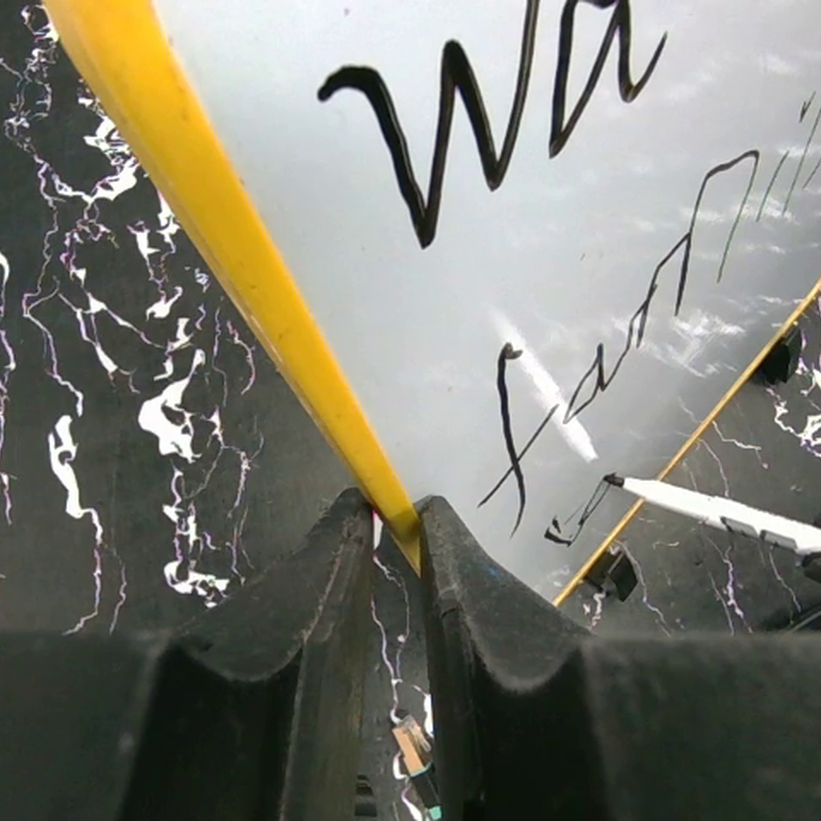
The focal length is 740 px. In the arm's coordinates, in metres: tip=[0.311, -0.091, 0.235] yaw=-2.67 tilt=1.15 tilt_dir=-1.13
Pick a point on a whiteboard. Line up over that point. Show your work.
Whiteboard: pixel (553, 277)
Going straight down, the gripper lands at: (394, 505)
Gap right in the picture ≈ 0.027 m
Gap up in the picture ≈ 0.038 m
Picture right, in the arm's axes = (cos(yaw), sin(yaw)) = (cos(-2.67), sin(-2.67)) = (-0.891, -0.454)
Picture up, in the arm's axes = (-sin(yaw), cos(yaw)) = (0.454, -0.891)
Move = gap right × picture right + gap up × picture up = 0.027 × (-0.891, -0.454) + 0.038 × (0.454, -0.891) = (-0.007, -0.046) m
Goal = tip + move = (0.311, -0.091) + (-0.007, -0.046) = (0.304, -0.137) m
Distance to move = √((-0.007)² + (-0.046)²) = 0.047 m
Lined up before the move (within 0.02 m)? 0.047 ≥ 0.02, so no
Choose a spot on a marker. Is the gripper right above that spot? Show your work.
Marker: pixel (789, 534)
Going straight down, the gripper lands at: (394, 505)
Gap right in the picture ≈ 0.132 m
Gap up in the picture ≈ 0.005 m (measured in the arm's xy plane; from this camera angle, the point appears below the landing spot)
Picture right, in the arm's axes = (cos(yaw), sin(yaw)) = (cos(-2.67), sin(-2.67)) = (-0.891, -0.454)
Picture up, in the arm's axes = (-sin(yaw), cos(yaw)) = (0.454, -0.891)
Move = gap right × picture right + gap up × picture up = 0.132 × (-0.891, -0.454) + 0.005 × (0.454, -0.891) = (-0.115, -0.064) m
Goal = tip + move = (0.311, -0.091) + (-0.115, -0.064) = (0.196, -0.155) m
Distance to move = √((-0.115)² + (-0.064)²) = 0.132 m
Lined up (within 0.02 m)? 0.132 ≥ 0.02, so no
